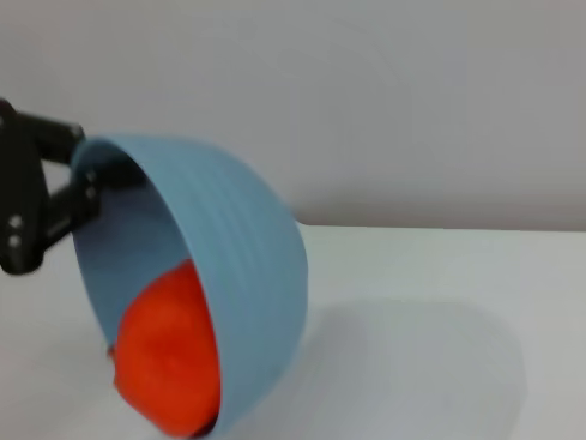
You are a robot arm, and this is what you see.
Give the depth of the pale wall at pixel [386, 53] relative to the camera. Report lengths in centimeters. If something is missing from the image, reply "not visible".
about 50.6 centimeters
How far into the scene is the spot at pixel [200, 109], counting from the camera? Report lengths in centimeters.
about 62.8 centimeters
